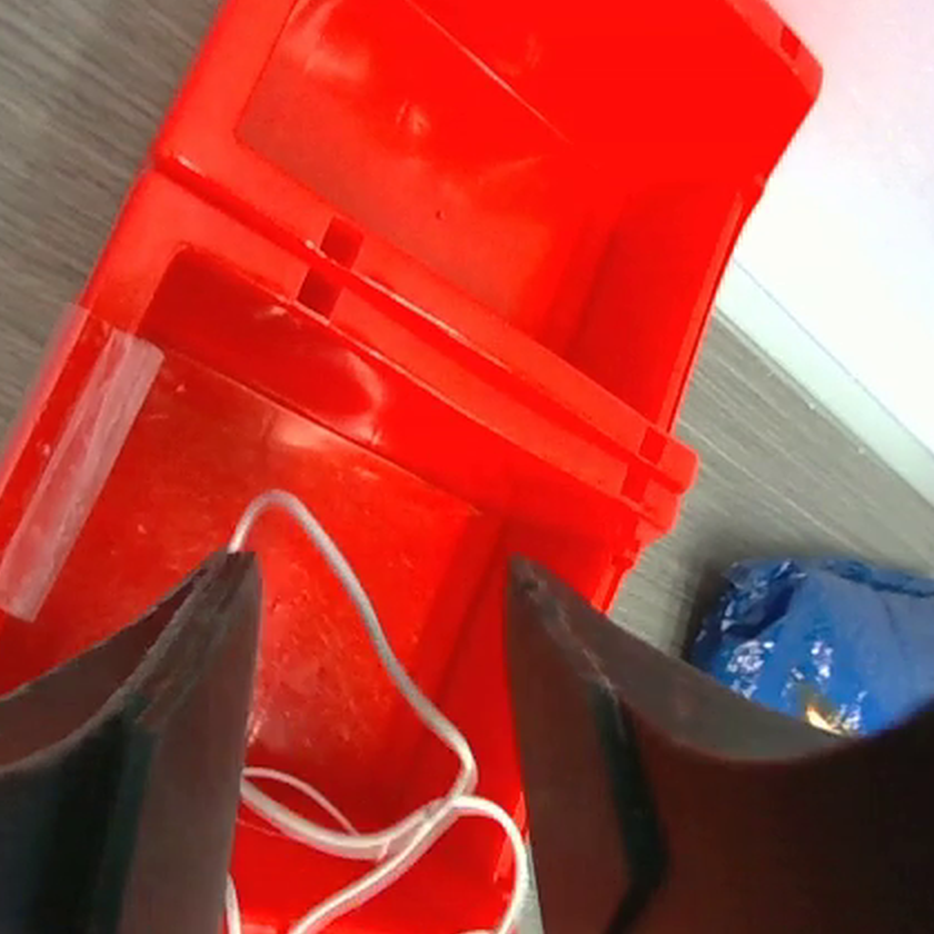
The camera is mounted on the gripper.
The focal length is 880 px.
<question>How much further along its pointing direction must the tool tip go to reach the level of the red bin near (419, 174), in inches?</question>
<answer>5.8in</answer>
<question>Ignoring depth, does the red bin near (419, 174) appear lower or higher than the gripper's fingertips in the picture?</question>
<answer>higher</answer>
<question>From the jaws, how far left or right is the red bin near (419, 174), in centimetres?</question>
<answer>1.1cm to the right</answer>
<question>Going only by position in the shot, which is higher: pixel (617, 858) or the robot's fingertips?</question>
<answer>the robot's fingertips</answer>
